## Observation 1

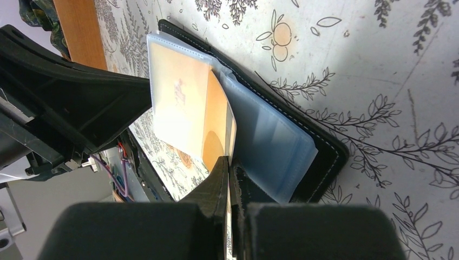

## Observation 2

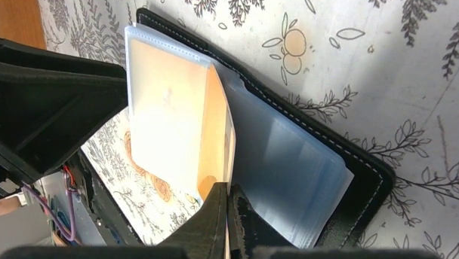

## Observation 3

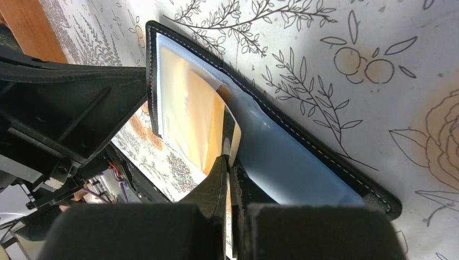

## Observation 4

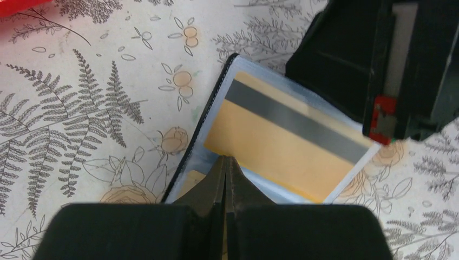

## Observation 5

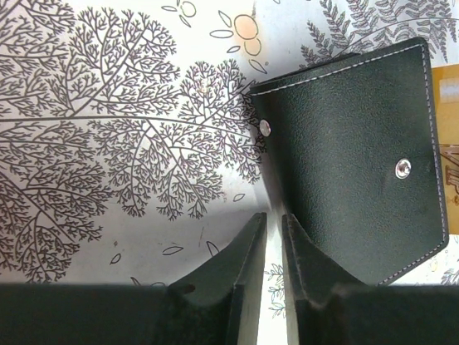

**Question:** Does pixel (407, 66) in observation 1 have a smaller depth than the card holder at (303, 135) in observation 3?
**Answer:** Yes.

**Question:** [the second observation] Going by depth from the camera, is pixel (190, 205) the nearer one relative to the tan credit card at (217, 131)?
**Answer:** No.

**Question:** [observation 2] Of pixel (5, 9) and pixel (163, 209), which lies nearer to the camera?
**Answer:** pixel (163, 209)

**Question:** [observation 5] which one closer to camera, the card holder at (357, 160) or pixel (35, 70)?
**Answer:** pixel (35, 70)

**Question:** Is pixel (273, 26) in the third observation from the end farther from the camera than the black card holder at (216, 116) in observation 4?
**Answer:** No.

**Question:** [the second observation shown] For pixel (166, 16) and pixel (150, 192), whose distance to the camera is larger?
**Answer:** pixel (150, 192)

